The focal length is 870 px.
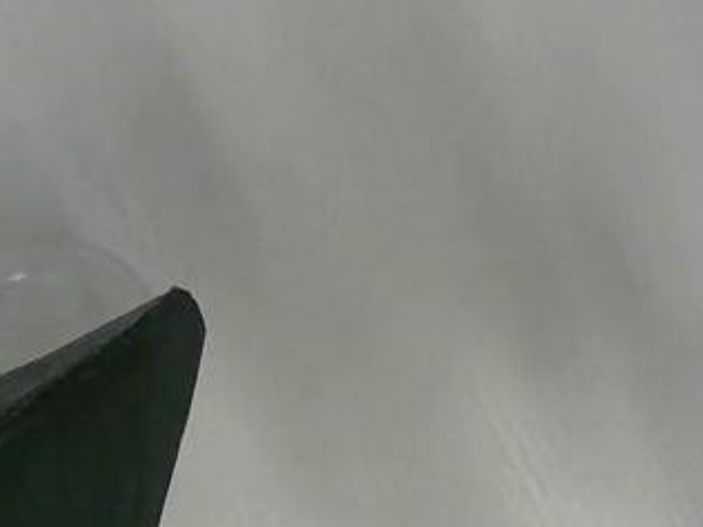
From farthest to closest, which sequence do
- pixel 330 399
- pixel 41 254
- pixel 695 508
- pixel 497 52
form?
pixel 41 254 > pixel 330 399 > pixel 497 52 > pixel 695 508

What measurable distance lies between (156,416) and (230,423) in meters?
0.194

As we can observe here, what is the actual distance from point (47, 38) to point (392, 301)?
0.577 feet

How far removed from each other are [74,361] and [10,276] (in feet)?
0.868

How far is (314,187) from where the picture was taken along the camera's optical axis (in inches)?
12.39

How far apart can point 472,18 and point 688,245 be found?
106 mm

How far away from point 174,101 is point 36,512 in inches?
9.97

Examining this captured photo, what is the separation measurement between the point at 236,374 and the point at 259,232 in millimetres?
51

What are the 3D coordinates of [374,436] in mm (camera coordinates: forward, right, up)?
(306, 9, -59)

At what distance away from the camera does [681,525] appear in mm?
268

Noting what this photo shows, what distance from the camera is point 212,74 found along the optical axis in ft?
1.084

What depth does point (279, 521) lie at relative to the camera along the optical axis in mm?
318

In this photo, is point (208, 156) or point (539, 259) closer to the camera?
point (539, 259)

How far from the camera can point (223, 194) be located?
0.328 m

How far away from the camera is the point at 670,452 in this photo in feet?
0.885

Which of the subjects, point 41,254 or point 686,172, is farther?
point 41,254

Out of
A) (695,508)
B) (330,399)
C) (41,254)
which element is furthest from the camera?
(41,254)

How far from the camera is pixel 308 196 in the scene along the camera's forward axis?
1.035 ft

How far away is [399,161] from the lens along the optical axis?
0.995 feet

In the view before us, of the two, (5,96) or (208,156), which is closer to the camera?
(208,156)

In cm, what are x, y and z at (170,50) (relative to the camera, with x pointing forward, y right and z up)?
(33.7, -6.8, 8.1)

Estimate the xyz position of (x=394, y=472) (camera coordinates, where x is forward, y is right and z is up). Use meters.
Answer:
(0.303, 0.016, -0.071)

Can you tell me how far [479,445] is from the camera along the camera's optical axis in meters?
0.292
